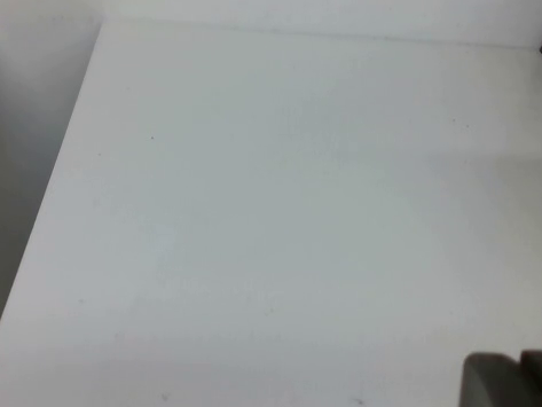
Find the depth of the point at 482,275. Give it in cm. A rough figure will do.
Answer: 37 cm.
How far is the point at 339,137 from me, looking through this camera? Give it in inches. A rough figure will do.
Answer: I'd estimate 18 in.
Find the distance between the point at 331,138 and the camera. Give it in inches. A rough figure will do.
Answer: 18 in from the camera.
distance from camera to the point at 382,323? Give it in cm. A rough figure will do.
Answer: 34 cm.
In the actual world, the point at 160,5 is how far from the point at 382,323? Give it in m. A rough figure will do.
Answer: Just about 0.33 m.
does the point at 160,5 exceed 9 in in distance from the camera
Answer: Yes.
